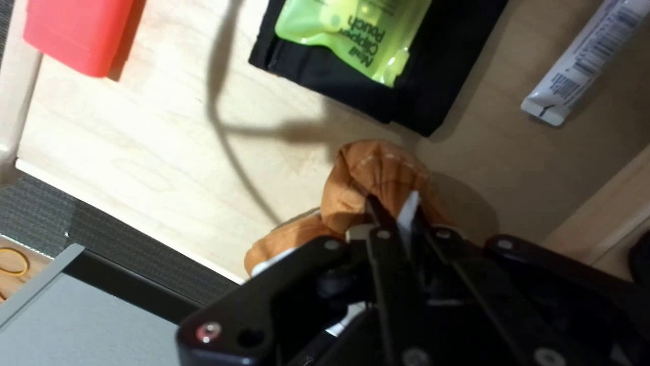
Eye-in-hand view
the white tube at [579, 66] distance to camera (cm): 17.4
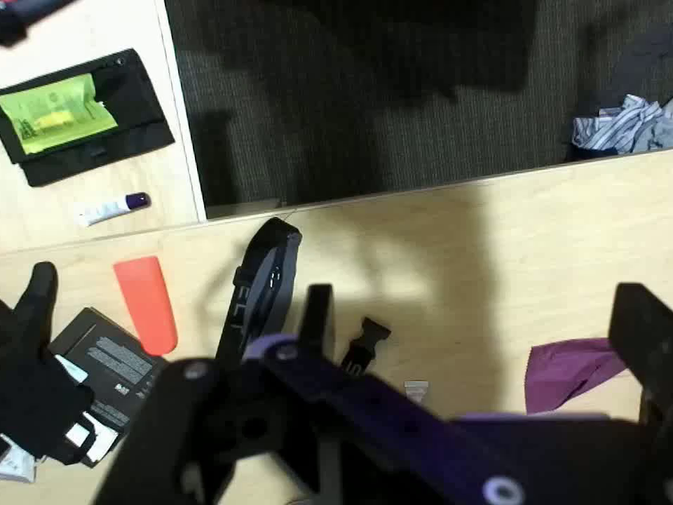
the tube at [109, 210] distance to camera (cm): 60.7
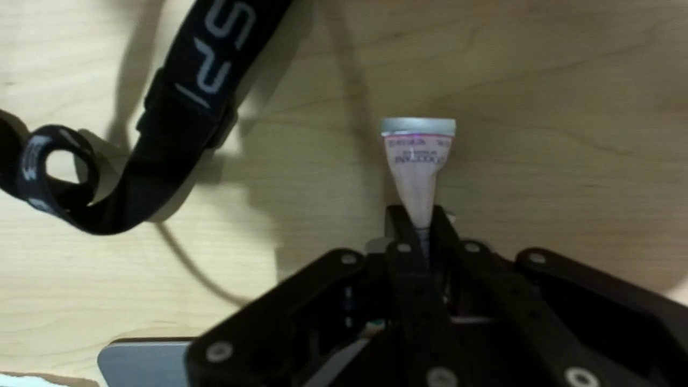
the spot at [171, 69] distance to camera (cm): 14.5
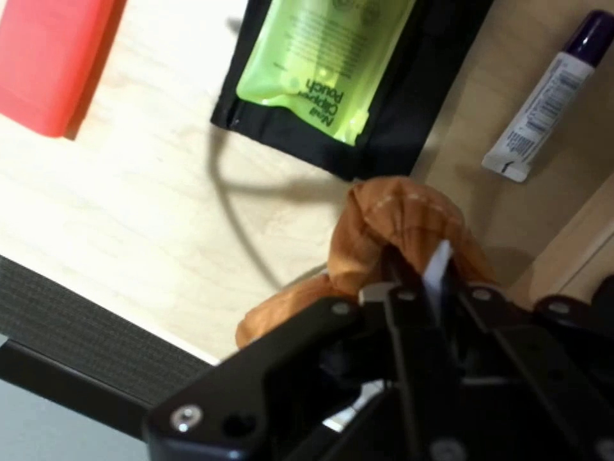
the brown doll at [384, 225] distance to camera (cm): 15.9
